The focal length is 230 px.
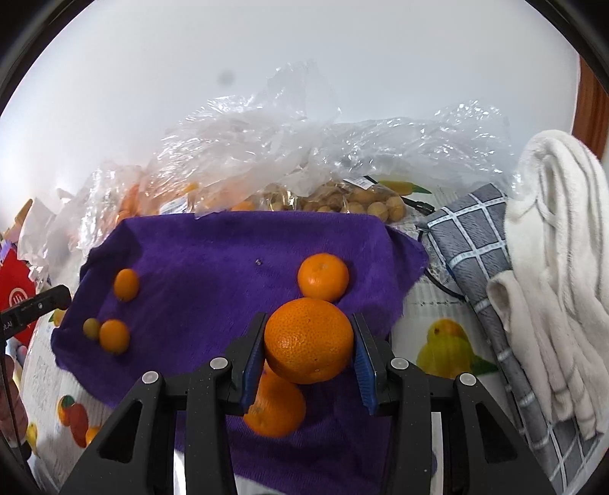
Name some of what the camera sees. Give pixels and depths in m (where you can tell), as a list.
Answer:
- white towel (563, 267)
- grey checked cloth (480, 244): 0.165 m
- purple towel (213, 259): 0.227 m
- mandarin (308, 341): 0.093 m

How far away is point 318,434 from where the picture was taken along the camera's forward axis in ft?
0.390

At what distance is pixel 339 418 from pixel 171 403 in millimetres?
105

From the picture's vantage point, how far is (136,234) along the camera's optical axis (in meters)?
0.249

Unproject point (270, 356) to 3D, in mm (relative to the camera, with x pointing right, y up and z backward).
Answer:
(-17, -42, -95)

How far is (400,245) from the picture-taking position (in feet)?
0.652

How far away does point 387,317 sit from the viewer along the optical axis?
0.458 ft

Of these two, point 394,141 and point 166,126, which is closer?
point 394,141

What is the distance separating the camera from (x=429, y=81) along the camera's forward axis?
0.636ft

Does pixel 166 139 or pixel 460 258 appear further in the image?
pixel 166 139

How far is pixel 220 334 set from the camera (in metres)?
0.173

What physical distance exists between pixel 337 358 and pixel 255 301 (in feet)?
0.372

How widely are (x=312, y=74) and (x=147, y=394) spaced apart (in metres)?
0.242

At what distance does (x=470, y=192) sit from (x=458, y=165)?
0.170 ft

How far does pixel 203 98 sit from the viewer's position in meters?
0.234

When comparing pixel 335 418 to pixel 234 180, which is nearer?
pixel 335 418

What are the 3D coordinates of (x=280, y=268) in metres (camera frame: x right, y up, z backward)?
(-0.026, -0.008, -0.212)

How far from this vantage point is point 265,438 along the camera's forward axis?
11.9 centimetres
